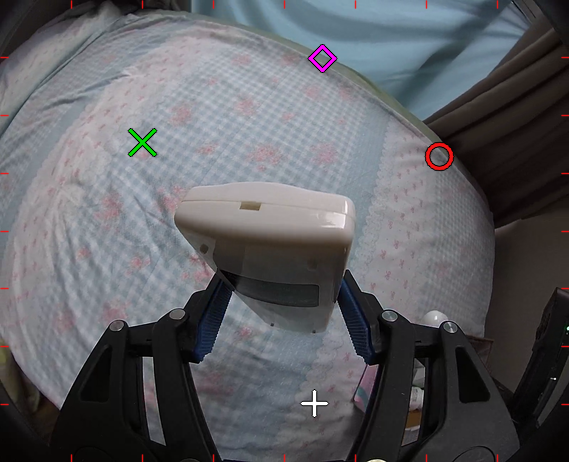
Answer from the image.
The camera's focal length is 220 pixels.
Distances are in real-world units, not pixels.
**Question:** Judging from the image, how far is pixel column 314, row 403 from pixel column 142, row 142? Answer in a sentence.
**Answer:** The segment joining pixel column 314, row 403 and pixel column 142, row 142 has a length of 51.8 centimetres.

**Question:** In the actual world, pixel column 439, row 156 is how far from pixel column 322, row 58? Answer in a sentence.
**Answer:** The vector from pixel column 439, row 156 to pixel column 322, row 58 has a length of 44.6 centimetres.

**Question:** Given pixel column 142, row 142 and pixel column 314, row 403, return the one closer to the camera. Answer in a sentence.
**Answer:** Comparing pixel column 142, row 142 with pixel column 314, row 403, the nearer to the camera is pixel column 314, row 403.

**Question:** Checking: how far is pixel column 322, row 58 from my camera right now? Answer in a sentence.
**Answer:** From the viewpoint of this photo, pixel column 322, row 58 is 49.3 centimetres away.

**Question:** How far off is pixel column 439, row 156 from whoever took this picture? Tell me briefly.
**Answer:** The depth at pixel column 439, row 156 is 51.5 centimetres.

